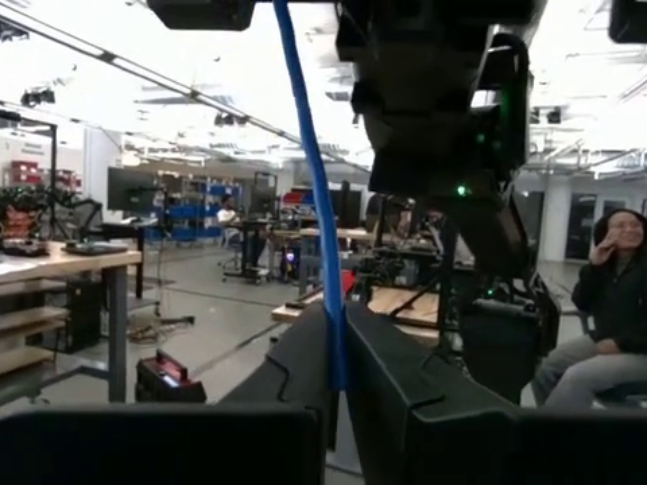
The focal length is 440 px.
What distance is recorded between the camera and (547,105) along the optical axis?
561.3 cm

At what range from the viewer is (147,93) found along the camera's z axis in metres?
5.323

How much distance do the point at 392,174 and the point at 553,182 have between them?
589.7cm

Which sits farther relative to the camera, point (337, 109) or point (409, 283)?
point (337, 109)

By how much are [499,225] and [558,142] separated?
602.7cm

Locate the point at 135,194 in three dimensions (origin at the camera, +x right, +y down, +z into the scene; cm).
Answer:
(-171.3, -43.5, 387.1)

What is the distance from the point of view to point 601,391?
7.054 ft

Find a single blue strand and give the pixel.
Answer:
[322,202]

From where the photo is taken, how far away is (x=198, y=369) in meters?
3.160

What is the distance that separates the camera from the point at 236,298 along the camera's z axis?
528.2 cm

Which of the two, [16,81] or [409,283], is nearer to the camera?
[409,283]

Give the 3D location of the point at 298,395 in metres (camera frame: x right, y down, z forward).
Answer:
(-0.004, 0.022, 0.062)

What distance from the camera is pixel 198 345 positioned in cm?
366.8

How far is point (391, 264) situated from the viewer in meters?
2.912

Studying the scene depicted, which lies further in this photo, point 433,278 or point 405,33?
point 433,278

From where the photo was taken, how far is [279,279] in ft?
20.549

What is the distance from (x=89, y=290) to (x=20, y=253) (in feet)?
6.311

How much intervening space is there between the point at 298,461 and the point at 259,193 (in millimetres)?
6103
